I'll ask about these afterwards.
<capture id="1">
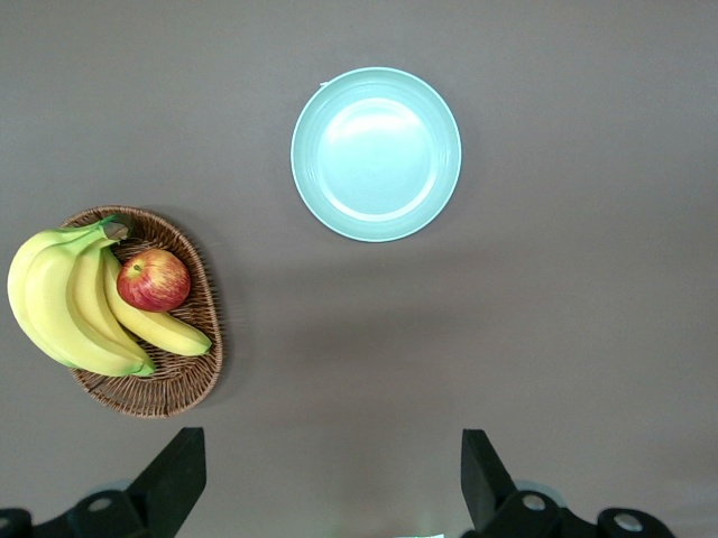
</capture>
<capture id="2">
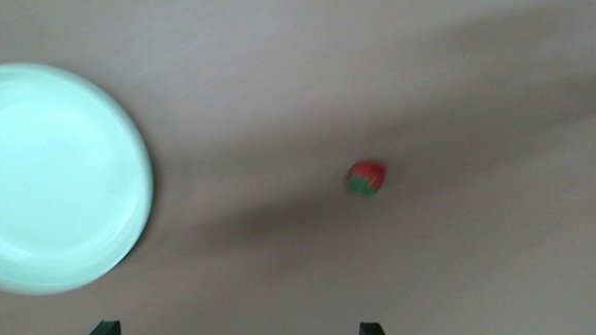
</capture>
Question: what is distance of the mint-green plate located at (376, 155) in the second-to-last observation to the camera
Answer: Approximately 52.2 cm

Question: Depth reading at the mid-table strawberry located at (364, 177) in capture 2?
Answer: Approximately 36.9 cm

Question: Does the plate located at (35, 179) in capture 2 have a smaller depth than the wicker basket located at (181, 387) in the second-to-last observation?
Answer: Yep

